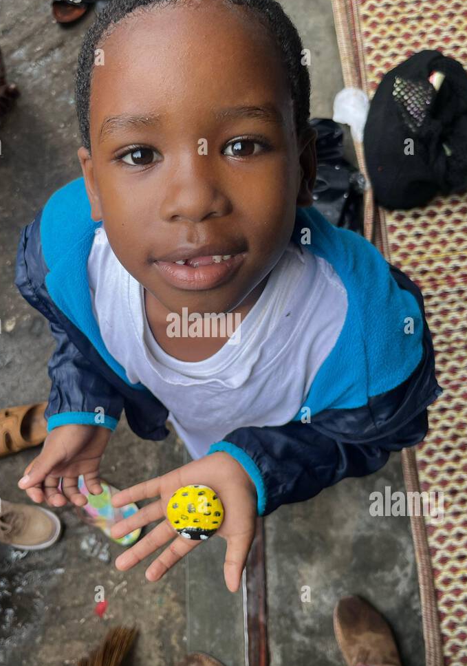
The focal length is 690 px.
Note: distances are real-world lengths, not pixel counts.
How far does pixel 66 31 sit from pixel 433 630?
7.95 ft

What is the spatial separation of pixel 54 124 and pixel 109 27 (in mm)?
1831

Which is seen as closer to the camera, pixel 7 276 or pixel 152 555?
pixel 152 555

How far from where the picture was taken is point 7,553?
2.15 metres

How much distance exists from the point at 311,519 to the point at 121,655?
2.28ft

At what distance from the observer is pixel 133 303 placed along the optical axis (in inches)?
43.7

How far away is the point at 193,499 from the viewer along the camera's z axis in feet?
3.59

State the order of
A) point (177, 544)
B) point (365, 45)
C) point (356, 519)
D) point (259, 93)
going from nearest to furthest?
point (259, 93), point (177, 544), point (356, 519), point (365, 45)

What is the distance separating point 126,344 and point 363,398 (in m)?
0.40

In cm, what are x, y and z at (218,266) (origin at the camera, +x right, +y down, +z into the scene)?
(-2, -8, 82)

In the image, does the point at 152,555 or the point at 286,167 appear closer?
the point at 286,167

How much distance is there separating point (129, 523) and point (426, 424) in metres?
0.59

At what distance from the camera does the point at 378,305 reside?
1.07 m

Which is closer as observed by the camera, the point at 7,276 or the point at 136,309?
the point at 136,309

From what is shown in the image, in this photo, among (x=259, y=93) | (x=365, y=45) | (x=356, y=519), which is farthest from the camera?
(x=365, y=45)

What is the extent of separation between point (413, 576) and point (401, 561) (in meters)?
0.05

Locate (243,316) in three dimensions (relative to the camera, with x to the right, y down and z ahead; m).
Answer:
(0.02, -0.03, 1.07)

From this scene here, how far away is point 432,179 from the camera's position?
2.12 meters

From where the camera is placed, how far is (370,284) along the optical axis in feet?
3.55

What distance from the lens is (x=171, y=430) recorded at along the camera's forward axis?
2.16m

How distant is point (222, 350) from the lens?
3.52 ft

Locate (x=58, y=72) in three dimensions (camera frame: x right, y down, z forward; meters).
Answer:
(-0.66, -0.98, 2.61)

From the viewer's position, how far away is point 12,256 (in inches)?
95.5
